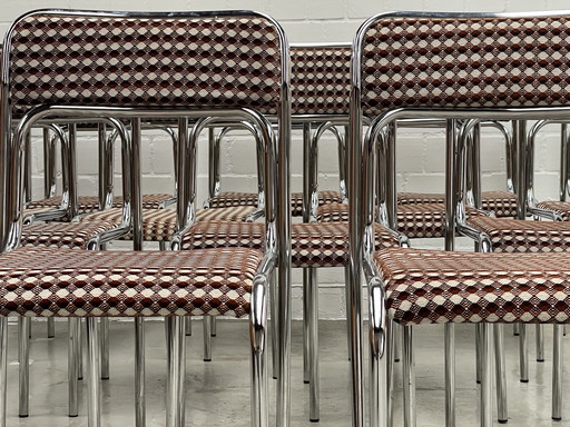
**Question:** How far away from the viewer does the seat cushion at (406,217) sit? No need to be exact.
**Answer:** 2.9 m.

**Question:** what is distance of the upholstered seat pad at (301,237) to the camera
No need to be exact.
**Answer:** 2.4 m.

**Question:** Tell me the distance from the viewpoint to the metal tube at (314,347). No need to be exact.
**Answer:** 2.7 m.

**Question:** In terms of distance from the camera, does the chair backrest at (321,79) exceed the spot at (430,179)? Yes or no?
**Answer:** No.

